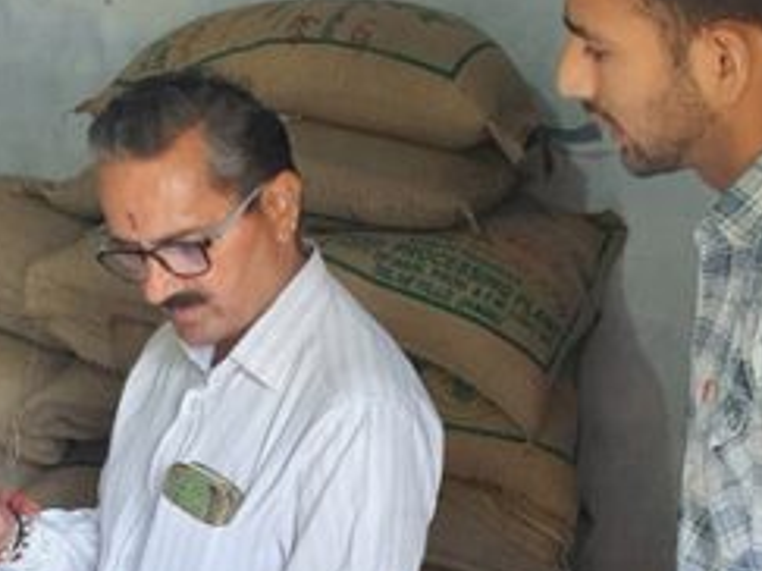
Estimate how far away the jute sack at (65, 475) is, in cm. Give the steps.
Endpoints: (18, 491), (97, 491)
Real size: about 11.5 cm
Size in pixels = 97 - 18 = 79 px
Focal length: about 1430 px
Depth = focal length * real size / size in pixels = 1430 * 11.5 / 79 = 208.2 cm
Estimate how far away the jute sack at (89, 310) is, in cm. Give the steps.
Endpoints: (42, 257), (128, 369)
Real size: about 20.2 cm
Size in pixels = sqrt((128 - 42)^2 + (369 - 257)^2) = 141 px
Depth = focal length * real size / size in pixels = 1430 * 20.2 / 141 = 204.9 cm
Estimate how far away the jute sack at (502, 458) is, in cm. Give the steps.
Endpoints: (563, 380), (563, 529)
Real size: about 20.8 cm
Size in pixels = 529 - 380 = 149 px
Depth = focal length * real size / size in pixels = 1430 * 20.8 / 149 = 199.6 cm
